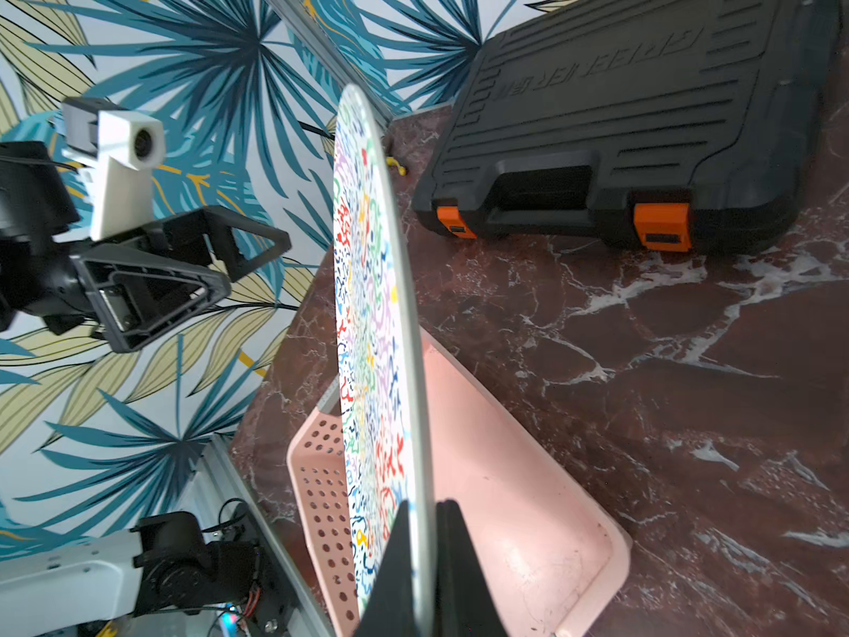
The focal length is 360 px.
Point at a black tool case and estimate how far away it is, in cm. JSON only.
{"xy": [627, 104], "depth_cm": 31.8}
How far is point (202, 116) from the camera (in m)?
0.608
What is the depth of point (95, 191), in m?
0.248
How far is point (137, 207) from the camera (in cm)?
27.4
